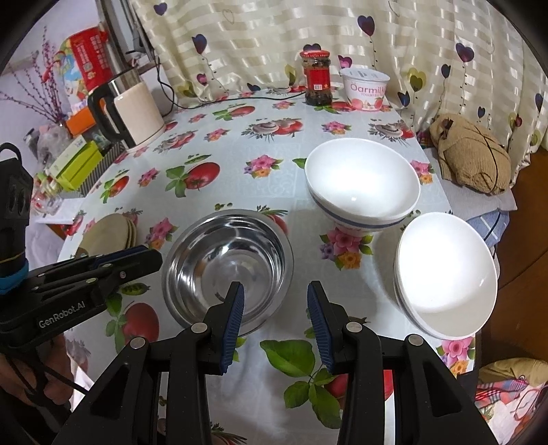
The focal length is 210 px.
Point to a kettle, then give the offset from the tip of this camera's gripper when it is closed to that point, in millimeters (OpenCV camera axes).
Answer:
(130, 109), offset (-373, -357, 254)

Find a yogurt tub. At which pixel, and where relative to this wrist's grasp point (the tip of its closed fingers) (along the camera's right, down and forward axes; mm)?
(364,89), offset (190, -337, 205)

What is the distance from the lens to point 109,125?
34.9 cm

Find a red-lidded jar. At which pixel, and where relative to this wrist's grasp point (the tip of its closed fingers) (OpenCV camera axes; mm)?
(315, 77), offset (88, -370, 226)

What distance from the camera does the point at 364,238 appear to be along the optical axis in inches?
8.44

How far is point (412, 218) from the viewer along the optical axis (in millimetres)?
215

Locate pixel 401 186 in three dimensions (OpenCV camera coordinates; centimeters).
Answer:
(12.7, -4.6, 17.8)

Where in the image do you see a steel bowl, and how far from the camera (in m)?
(227, 263), 0.226 m

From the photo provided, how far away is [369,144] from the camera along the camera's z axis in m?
0.194

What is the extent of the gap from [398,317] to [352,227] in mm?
99

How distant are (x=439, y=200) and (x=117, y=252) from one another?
367mm

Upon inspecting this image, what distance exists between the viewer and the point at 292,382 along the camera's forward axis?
0.149 metres

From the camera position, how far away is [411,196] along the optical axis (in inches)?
6.26

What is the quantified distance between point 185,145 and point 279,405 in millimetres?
477

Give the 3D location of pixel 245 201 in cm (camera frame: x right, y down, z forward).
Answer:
(-3.7, -4.2, 27.5)

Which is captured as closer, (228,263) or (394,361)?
(394,361)

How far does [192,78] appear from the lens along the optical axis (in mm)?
504

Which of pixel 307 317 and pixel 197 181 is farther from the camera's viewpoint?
pixel 197 181

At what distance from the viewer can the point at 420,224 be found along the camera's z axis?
5.79 inches

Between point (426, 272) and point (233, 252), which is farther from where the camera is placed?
point (233, 252)

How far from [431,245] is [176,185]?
36.7 cm
